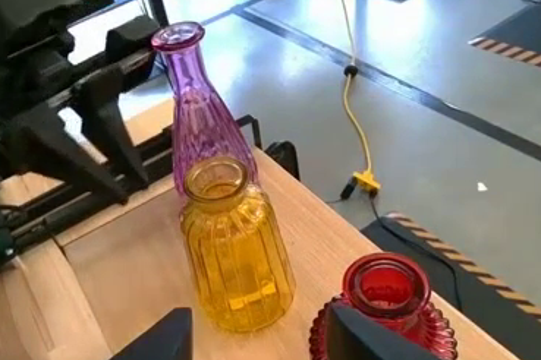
**is the yellow vase at [241, 268] over 68 mm wide
(yes/no)**
no

**Which is at less depth: the yellow vase at [241, 268] or the pink vase at [204, 132]? Tell me briefly.**
The yellow vase is closer to the camera.

